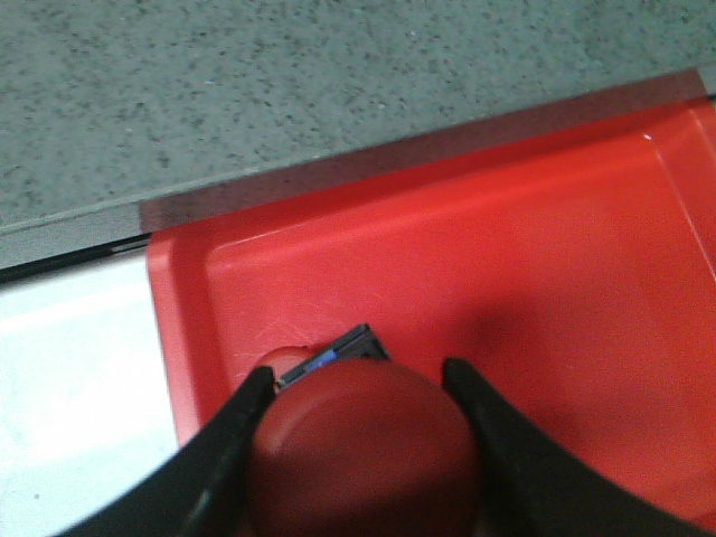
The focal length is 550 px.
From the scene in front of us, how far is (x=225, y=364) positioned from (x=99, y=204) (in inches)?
4.53

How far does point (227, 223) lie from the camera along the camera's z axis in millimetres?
301

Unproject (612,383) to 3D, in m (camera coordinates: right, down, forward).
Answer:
(0.140, 0.069, 0.301)

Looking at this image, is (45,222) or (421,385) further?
(45,222)

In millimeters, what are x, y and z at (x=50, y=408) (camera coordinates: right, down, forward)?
(-166, 84, 303)

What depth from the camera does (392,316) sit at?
1.016ft

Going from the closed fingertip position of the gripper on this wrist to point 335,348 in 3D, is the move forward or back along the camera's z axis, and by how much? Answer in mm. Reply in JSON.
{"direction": "forward", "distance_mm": 58}

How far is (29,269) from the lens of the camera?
321 mm

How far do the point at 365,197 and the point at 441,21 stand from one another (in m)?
0.10

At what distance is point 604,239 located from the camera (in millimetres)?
321

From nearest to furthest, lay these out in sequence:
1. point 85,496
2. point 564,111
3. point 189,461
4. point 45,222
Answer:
point 189,461
point 45,222
point 564,111
point 85,496

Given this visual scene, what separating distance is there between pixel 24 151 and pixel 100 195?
0.131ft

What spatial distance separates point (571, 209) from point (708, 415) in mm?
131

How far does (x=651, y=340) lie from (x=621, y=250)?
2.08 inches

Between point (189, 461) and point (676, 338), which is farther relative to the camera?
point (676, 338)

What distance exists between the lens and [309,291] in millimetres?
314

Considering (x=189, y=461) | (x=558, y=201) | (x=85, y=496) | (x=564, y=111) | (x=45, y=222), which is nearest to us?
(x=189, y=461)

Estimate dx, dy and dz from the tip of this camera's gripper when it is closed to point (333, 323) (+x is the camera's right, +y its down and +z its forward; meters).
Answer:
(-0.015, 0.006, 0.192)

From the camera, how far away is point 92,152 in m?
0.24

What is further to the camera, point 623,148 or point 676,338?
point 623,148

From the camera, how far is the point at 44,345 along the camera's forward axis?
1.024 ft

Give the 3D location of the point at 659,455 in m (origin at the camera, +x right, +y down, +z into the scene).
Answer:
(0.160, 0.105, 0.292)

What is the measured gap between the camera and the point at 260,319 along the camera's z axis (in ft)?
1.02

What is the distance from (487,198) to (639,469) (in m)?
0.17

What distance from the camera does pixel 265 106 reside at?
0.24 metres

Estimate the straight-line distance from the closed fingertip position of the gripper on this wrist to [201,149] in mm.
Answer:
160

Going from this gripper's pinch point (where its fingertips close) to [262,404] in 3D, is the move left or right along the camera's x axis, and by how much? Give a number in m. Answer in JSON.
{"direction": "left", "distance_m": 0.019}
